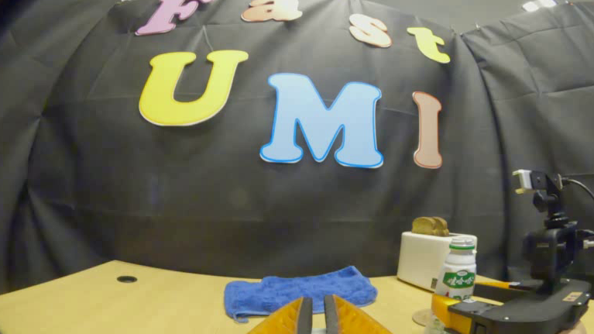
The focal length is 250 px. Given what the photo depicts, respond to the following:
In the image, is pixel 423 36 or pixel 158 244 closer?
pixel 158 244

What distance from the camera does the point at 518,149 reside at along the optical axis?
689mm

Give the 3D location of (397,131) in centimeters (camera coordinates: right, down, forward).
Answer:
(33.4, -14.3, 78.9)

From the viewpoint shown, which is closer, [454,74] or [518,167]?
[518,167]

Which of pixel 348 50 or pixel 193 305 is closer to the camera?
pixel 193 305

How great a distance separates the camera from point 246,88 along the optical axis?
0.745m

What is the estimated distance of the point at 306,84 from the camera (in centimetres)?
77.5

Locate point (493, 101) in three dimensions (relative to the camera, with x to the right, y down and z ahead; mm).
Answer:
(868, -368, 829)

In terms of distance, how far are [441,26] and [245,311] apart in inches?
62.09

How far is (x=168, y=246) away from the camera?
24.95 inches

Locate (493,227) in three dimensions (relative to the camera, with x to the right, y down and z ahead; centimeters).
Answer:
(77.4, 25.1, 73.1)

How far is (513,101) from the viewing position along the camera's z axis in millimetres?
725

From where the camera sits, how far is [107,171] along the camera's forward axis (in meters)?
0.618

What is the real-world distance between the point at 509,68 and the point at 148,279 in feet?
5.439

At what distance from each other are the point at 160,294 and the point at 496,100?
144.2cm

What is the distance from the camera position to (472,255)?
25.6cm

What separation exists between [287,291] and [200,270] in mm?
303

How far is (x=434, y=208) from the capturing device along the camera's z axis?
75.9 cm

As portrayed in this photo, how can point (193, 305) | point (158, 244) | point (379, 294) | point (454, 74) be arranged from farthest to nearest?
point (454, 74)
point (158, 244)
point (379, 294)
point (193, 305)

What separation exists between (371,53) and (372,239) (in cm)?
76.3

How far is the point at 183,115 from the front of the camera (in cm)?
69.2

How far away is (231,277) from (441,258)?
0.575m

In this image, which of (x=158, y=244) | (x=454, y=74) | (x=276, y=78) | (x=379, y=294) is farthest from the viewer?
(x=454, y=74)
